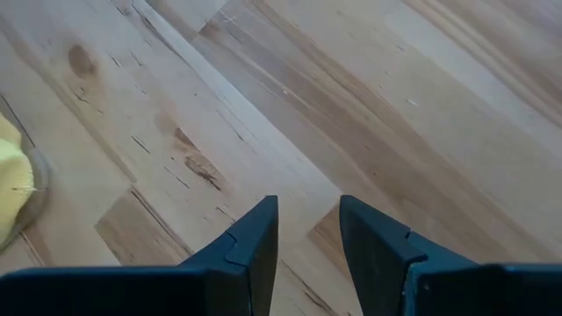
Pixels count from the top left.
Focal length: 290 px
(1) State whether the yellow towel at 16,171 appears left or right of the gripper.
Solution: Left, judging by the image.
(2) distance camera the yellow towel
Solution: Approximately 18.0 cm.
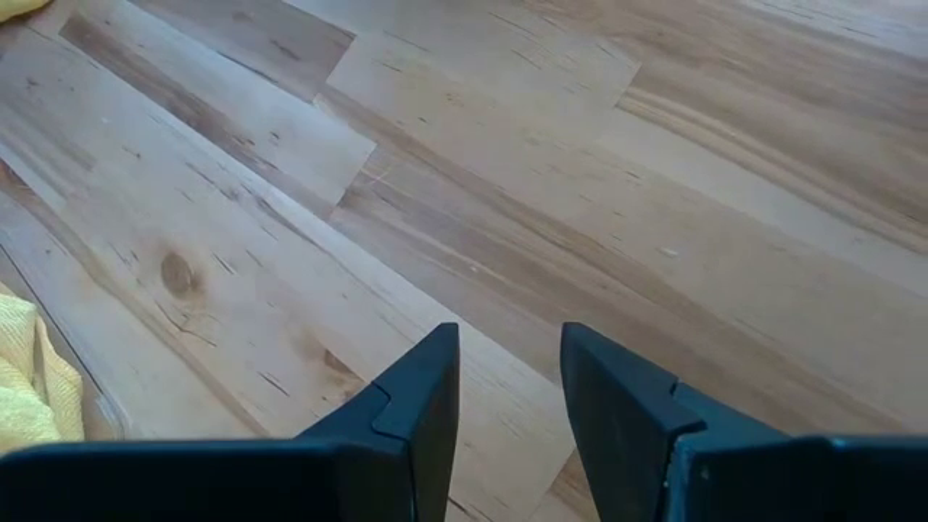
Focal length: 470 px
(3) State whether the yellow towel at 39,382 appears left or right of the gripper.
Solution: Left, judging by the image.
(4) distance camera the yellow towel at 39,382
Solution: Approximately 23.5 cm.
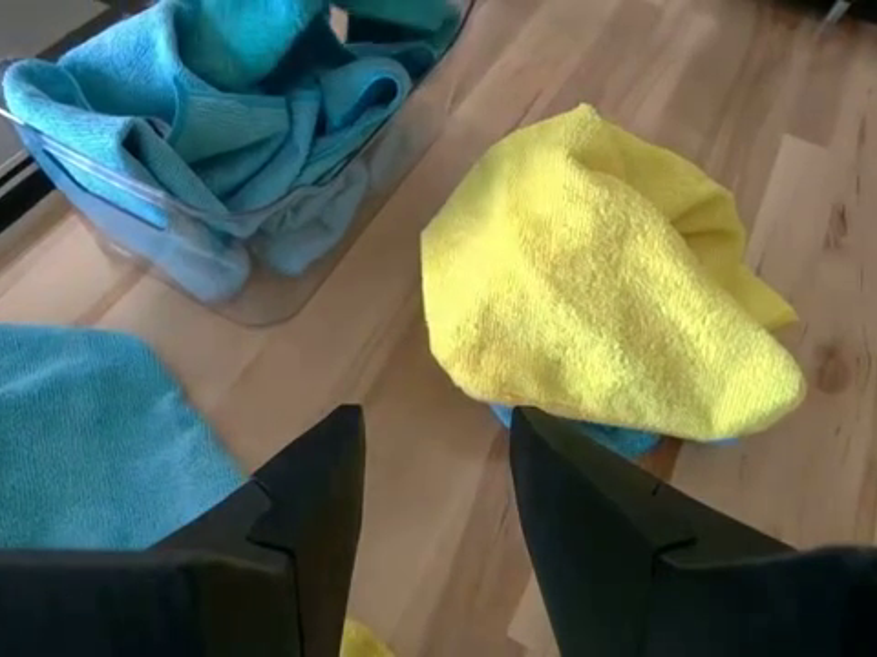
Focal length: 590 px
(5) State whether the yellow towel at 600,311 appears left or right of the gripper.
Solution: Right, judging by the image.
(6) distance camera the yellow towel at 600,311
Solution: Approximately 26.8 cm.
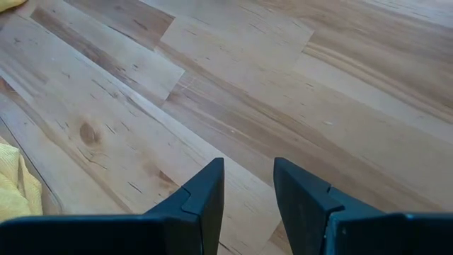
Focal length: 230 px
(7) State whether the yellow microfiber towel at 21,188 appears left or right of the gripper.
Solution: Left, judging by the image.
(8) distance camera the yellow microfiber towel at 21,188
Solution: Approximately 23.5 cm.
